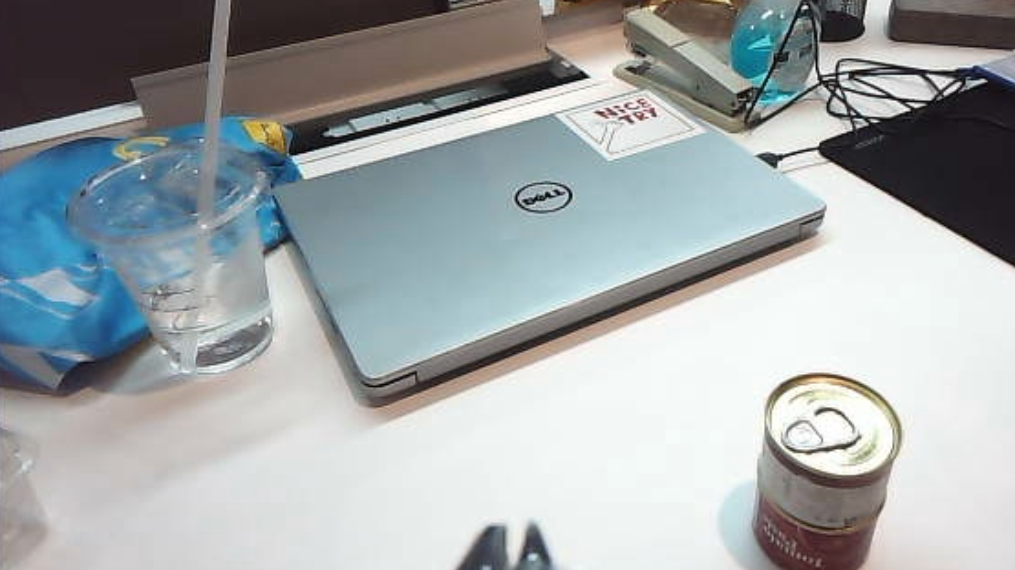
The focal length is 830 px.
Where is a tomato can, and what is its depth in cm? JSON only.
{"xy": [831, 430], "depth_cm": 33.8}
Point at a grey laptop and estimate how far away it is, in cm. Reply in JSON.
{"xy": [454, 253], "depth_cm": 52.1}
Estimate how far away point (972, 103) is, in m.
0.713
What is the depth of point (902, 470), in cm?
40.5
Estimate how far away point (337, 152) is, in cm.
67.4
